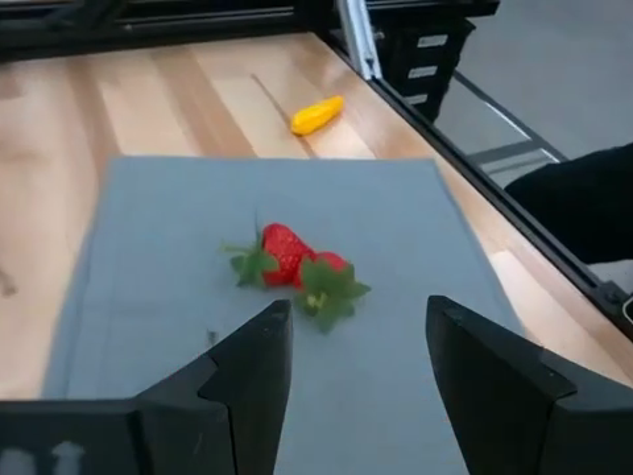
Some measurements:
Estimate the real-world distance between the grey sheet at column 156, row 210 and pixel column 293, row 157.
About 10.9 cm.
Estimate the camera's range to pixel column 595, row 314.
About 25.7 cm.
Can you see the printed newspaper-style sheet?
No.
